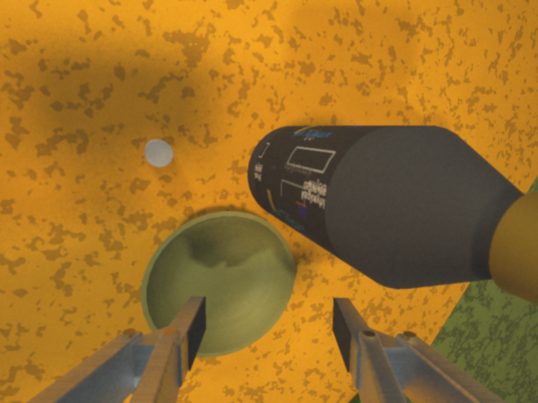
Is the fingertip distance to pixel (294, 336) shorter than 20 centimeters?
Yes
With depth held fixed, what translation aligns the gripper with the bottle?
4.2 centimeters to the right, 6.1 centimeters up
How far is the bowl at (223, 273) from where the fingertips are?
7.2 centimeters
Which one, up or down in the camera frame, makes the tool point straight at the cap?
Up
